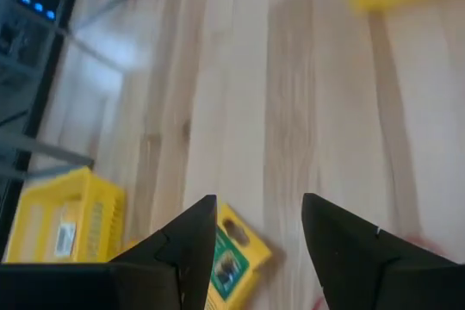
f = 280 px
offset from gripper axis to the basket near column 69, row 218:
left 227mm, then down 140mm
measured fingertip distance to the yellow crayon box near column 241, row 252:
109mm
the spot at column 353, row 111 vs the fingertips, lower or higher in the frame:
higher
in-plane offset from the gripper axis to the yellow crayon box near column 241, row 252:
left 7mm, then down 80mm
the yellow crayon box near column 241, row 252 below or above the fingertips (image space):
below
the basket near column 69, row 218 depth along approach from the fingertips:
211mm
